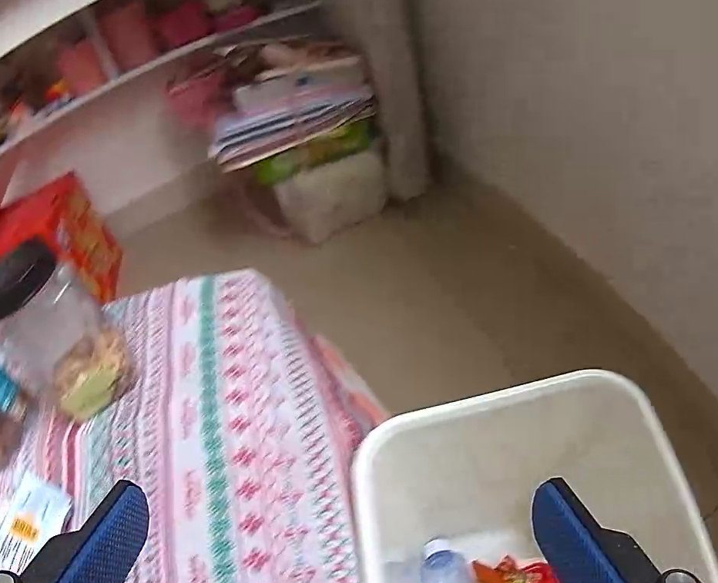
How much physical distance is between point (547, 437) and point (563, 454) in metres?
0.036

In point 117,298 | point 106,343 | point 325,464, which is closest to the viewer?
point 325,464

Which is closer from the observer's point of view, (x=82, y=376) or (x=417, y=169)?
(x=82, y=376)

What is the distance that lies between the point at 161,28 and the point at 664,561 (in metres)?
1.183

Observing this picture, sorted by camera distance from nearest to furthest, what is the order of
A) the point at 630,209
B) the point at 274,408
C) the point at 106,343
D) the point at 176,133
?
the point at 274,408 < the point at 106,343 < the point at 630,209 < the point at 176,133

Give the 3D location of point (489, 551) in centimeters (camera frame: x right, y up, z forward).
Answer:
(14.6, -27.7, 44.7)

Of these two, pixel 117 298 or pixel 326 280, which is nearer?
pixel 326 280

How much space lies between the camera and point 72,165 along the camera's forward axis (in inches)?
41.98

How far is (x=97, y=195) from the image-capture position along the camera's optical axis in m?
1.144

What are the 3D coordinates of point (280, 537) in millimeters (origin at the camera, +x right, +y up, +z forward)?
(-54, -166, 289)

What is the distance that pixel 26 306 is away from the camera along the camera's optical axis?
328 millimetres

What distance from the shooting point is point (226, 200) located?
4.012 ft

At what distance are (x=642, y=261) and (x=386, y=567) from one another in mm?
497

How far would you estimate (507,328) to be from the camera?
71.9cm

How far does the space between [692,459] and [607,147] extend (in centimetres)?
41.6

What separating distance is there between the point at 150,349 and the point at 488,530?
41.0 centimetres

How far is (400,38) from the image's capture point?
0.770 m

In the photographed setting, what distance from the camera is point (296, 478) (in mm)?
322

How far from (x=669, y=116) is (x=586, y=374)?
1.031ft

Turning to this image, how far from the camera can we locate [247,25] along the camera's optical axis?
88.4cm

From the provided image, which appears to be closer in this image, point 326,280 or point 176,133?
point 326,280

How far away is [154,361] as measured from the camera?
44.4 centimetres

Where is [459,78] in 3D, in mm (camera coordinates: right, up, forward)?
(188, 403, 816)
